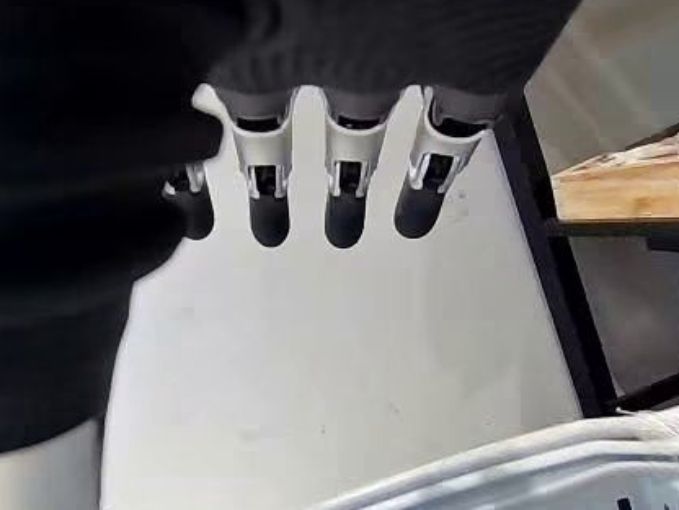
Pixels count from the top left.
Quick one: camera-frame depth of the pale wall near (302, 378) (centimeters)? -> 61.8 centimeters
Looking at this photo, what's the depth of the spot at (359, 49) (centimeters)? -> 7.4 centimeters
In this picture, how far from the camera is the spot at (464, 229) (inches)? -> 28.1 inches
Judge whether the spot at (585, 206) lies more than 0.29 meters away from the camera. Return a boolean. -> True
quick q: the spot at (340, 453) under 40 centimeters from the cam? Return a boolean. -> False
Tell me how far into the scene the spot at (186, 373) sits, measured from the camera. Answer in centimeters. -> 55.9 centimeters
